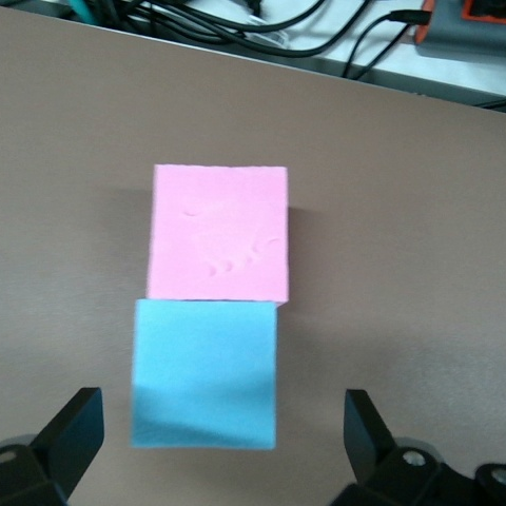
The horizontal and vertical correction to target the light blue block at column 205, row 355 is 0.01 m to the left and 0.02 m up.
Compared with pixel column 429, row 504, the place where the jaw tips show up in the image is higher.
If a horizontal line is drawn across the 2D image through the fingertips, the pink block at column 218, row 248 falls above it.
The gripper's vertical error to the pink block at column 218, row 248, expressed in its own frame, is 0.06 m up.
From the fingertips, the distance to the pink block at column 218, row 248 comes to 0.07 m.
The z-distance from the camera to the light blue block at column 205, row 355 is 0.17 m.
